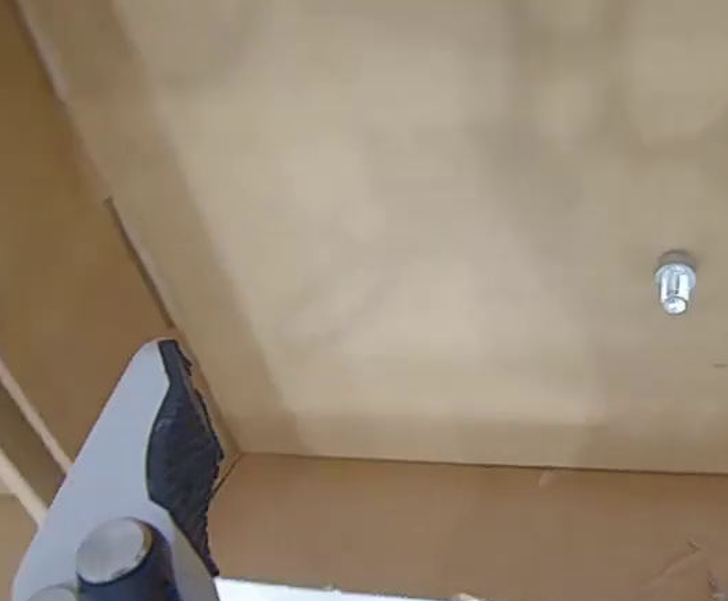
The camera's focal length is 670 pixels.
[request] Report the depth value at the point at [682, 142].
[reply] 17.3 centimetres
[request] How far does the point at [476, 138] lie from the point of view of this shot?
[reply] 19.8 centimetres
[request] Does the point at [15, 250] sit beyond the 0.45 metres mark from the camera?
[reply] No
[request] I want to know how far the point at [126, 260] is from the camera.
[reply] 27.3 centimetres
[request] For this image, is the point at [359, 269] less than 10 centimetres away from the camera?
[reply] No
